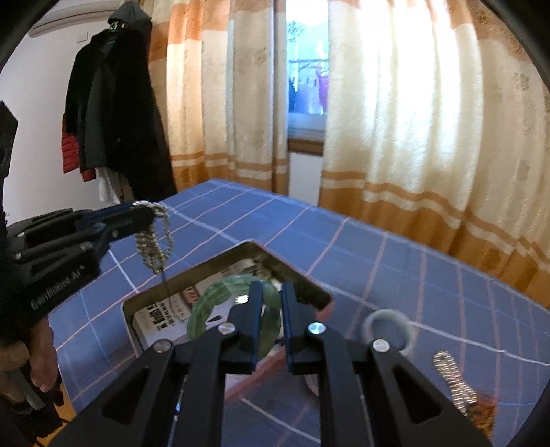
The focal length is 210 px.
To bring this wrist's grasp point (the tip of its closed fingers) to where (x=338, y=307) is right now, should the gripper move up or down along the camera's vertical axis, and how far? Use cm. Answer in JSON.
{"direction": "down", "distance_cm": 5.6}

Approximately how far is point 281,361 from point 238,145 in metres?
0.796

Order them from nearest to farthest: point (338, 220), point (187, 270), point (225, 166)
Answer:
point (187, 270) → point (338, 220) → point (225, 166)

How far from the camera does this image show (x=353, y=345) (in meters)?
0.070

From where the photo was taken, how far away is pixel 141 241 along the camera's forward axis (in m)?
0.149

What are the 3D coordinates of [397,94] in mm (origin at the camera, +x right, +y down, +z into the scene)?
(392, -425, 439)

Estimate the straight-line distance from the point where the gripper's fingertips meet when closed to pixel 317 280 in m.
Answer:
0.177

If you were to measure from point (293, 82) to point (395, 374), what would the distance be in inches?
65.26

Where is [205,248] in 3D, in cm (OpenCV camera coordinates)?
(-10.7, 2.3, 34.6)

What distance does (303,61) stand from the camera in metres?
1.097

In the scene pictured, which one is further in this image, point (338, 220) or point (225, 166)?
point (225, 166)

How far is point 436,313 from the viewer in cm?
21.7

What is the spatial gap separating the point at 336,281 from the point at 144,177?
1.017m

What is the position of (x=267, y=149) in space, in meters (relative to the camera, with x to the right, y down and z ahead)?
(-0.002, -0.324, 0.754)

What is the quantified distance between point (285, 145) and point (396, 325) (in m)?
0.775

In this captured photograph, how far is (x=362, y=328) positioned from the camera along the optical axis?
213 millimetres

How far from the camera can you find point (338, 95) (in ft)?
1.782

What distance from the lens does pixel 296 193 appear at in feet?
3.113

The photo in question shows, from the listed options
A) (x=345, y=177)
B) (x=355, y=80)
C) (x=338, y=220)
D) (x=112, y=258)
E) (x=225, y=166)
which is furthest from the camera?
(x=225, y=166)

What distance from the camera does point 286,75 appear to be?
0.639 meters

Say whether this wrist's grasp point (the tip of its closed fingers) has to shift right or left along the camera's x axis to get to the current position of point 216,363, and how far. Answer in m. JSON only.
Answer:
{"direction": "left", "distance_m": 0.018}

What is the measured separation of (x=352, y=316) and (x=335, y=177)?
58.4 centimetres

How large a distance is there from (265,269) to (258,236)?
0.095 meters

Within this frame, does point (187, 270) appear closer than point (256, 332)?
No

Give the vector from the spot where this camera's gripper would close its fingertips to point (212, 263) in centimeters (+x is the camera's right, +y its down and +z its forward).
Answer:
(-7.4, 0.1, 13.7)

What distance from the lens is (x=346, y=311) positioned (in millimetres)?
242

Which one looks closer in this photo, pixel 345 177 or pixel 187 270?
pixel 187 270
